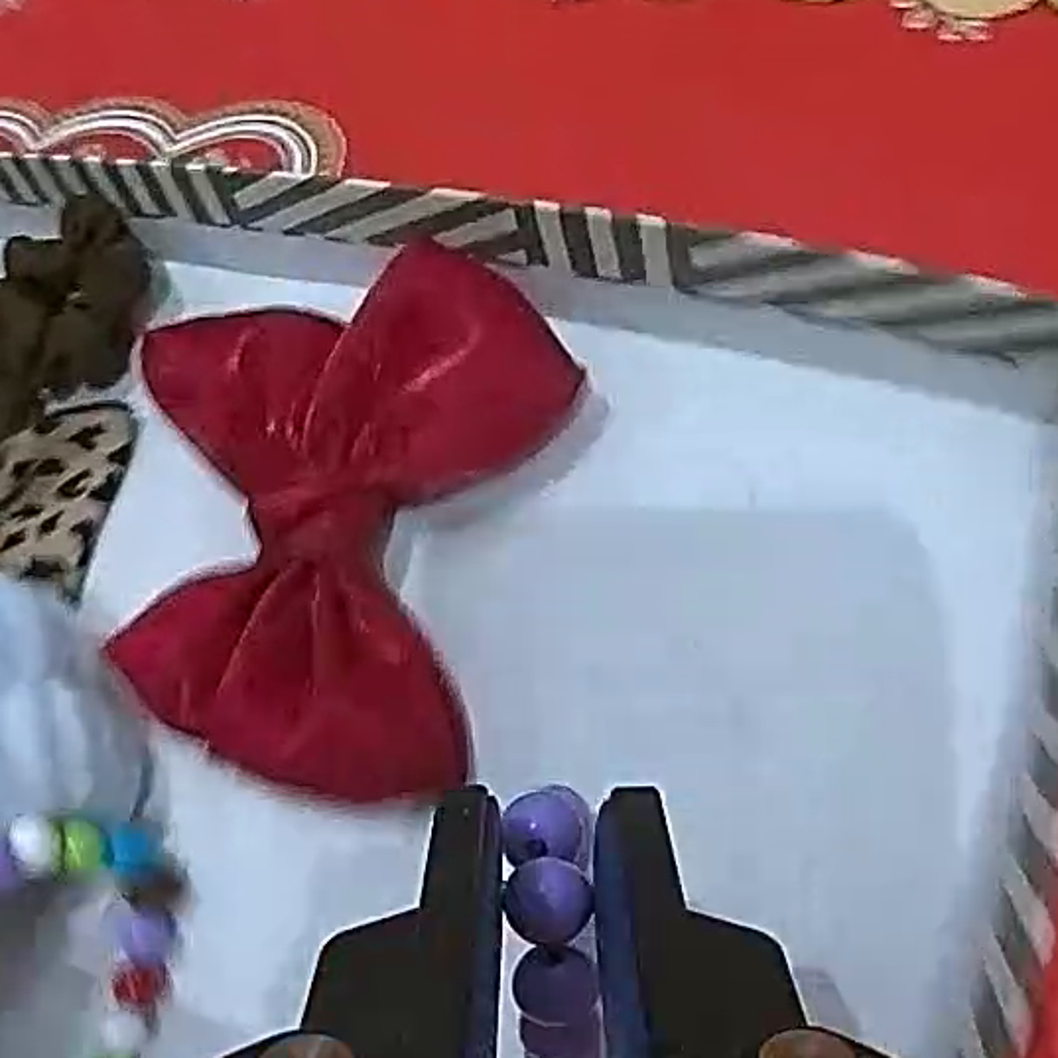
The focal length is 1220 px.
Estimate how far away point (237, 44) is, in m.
0.329
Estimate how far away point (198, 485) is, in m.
0.255
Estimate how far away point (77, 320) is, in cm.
26.3
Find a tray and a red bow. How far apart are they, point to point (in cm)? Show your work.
Tray: at (798, 574), depth ≈ 21.8 cm
Red bow: at (294, 662), depth ≈ 21.5 cm
Offset across the image ≈ 9.3 cm
Depth offset = 21.8 − 21.5 = 0.3 cm
Total distance = √(offset across the image² + depth offset²) = √(9.3² + 0.3²) = 9.3 cm
